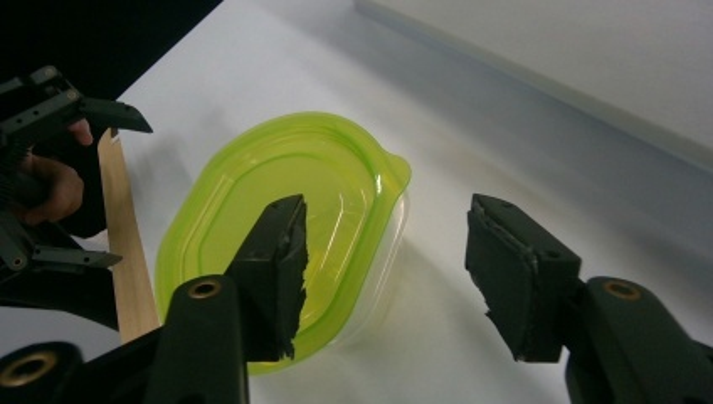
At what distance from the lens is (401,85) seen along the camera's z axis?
0.756 ft

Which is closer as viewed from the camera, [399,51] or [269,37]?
[399,51]

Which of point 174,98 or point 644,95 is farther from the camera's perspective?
point 174,98

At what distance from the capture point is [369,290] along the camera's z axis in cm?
17.8

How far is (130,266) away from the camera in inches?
11.62

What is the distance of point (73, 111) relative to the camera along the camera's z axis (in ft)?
0.80

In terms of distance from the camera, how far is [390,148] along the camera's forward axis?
0.692ft

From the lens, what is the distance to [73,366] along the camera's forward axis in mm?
55

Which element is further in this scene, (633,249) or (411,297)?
(411,297)

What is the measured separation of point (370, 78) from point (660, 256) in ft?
0.60

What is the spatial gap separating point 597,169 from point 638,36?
6.2 cm

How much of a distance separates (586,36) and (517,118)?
0.05 meters

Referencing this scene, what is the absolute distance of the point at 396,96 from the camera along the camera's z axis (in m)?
0.23

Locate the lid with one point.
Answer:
[239,201]

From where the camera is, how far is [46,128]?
239 millimetres

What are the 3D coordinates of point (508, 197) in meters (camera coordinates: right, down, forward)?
(0.070, -0.002, 0.168)

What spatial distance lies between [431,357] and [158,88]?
1.240ft

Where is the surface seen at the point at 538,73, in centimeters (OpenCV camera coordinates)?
(8.7, -6.1, 17.3)
